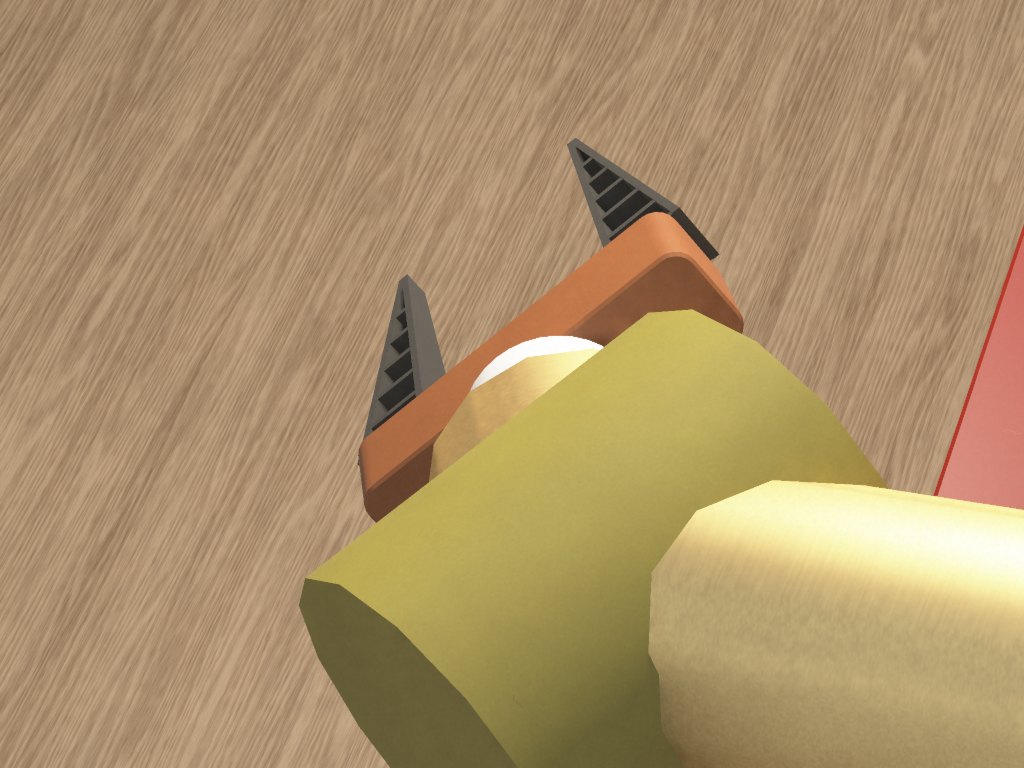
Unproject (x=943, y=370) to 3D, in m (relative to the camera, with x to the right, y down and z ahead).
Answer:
(0.397, -0.012, 2.255)

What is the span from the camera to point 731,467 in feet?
1.866

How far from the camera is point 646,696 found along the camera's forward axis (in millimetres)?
552

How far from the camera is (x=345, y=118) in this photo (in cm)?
241.4

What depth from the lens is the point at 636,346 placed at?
602 millimetres

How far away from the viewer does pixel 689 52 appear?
2.454 metres

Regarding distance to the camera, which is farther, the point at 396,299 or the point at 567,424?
the point at 396,299

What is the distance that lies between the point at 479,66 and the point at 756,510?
1.922 metres

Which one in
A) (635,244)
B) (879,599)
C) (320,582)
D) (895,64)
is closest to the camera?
(879,599)

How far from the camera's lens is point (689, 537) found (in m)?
0.559

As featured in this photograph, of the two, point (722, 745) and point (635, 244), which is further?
point (635, 244)

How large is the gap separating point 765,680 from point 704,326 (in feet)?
0.328

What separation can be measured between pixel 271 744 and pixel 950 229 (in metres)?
0.814

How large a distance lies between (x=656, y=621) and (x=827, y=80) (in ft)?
6.345

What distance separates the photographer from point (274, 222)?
7.705ft

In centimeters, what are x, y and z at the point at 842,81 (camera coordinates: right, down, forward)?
(32.8, -30.0, 243.3)

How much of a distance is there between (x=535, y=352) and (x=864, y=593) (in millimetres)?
180

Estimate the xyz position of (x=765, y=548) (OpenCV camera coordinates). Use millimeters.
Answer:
(57, 37, 548)

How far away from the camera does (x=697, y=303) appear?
69.9cm

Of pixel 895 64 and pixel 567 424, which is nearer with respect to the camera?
pixel 567 424

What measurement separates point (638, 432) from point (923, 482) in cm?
165.6

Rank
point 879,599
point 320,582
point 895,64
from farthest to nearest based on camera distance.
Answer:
point 895,64 > point 320,582 > point 879,599

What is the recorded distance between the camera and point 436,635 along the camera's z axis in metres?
0.547
